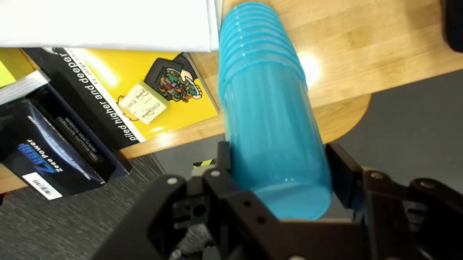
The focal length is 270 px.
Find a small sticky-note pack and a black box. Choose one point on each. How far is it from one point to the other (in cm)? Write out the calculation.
Small sticky-note pack: at (143, 103), depth ~ 38.0 cm
Black box: at (61, 144), depth ~ 38.7 cm
Gap across the image ~ 13.6 cm
Depth gap = 38.7 - 38.0 = 0.7 cm
Straight-line distance = sqrt(gap across the image**2 + depth gap**2) = sqrt(13.6**2 + 0.7**2) = 13.6 cm
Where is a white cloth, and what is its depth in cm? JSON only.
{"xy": [126, 23], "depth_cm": 30.1}
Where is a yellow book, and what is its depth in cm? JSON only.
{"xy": [187, 115], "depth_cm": 40.2}
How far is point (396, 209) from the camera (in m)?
0.09
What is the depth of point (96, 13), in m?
0.29
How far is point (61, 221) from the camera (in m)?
2.42
